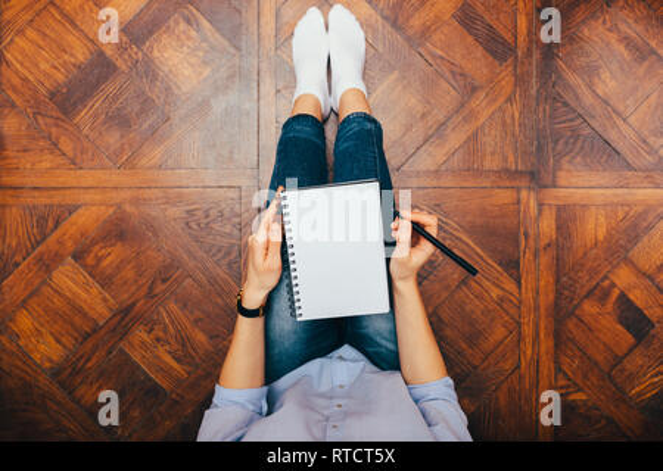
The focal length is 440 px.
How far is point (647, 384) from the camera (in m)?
1.021
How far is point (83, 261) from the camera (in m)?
0.996
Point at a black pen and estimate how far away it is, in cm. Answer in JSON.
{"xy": [442, 248], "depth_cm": 70.3}
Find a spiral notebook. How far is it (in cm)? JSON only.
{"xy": [335, 250], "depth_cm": 74.0}
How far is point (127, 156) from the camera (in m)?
0.999
